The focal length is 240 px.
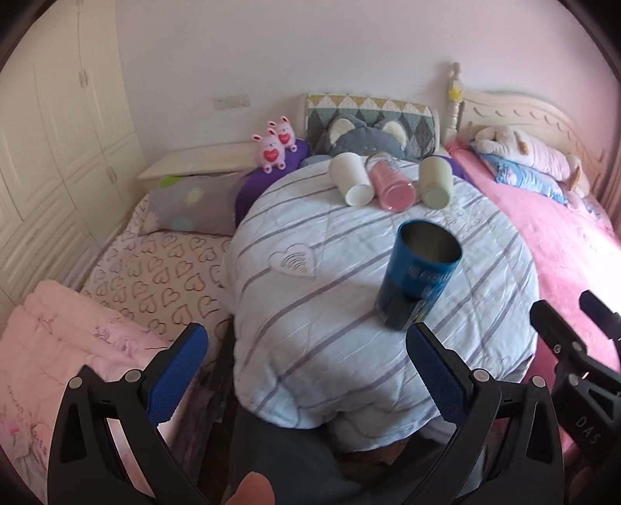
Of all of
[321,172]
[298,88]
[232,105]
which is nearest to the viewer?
[321,172]

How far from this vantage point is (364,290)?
0.957 feet

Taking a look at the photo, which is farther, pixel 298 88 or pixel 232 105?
pixel 232 105

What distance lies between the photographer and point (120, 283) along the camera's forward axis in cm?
88.4

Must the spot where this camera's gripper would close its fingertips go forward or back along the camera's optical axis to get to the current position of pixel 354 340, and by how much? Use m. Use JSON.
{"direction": "forward", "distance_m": 0.117}

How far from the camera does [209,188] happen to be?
1.076 m

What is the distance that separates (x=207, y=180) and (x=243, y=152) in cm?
34.1

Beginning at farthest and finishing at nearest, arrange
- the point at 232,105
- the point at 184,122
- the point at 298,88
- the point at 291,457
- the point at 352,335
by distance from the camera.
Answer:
the point at 184,122, the point at 232,105, the point at 298,88, the point at 291,457, the point at 352,335

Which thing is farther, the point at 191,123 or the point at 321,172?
the point at 191,123

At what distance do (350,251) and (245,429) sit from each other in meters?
0.339

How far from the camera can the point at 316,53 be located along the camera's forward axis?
971 mm

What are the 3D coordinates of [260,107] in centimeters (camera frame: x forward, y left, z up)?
(126.1, 27.9, 92.1)

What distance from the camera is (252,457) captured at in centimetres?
27.2

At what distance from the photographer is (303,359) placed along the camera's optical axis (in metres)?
0.253

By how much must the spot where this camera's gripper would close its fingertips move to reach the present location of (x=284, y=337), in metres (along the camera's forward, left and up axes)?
(0.135, 0.024, -0.060)

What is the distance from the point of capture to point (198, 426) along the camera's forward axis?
56.1 cm

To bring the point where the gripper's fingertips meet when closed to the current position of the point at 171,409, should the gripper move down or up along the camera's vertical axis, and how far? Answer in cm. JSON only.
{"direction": "down", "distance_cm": 2.4}

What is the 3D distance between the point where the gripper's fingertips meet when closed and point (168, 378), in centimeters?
8.0

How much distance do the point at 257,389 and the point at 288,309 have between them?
0.135 metres

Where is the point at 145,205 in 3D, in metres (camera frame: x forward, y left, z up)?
(1.217, 0.983, 0.308)

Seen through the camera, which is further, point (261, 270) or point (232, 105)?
point (232, 105)

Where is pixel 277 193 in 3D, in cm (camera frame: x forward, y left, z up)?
(46.8, 5.5, 12.5)

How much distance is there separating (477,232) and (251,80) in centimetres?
143.3

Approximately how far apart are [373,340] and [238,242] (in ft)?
0.854

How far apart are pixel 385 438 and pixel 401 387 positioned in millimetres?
132

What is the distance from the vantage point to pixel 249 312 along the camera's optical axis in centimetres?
30.5

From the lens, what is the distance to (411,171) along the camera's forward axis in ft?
1.749
